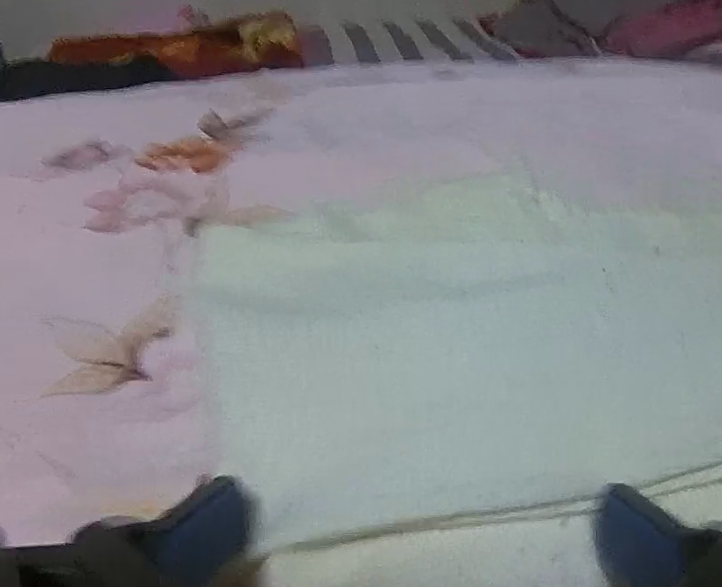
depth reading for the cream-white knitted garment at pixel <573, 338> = 0.201 meters
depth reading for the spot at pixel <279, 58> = 1.075 meters
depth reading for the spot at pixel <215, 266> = 0.241 meters
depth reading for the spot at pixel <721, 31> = 1.138 meters
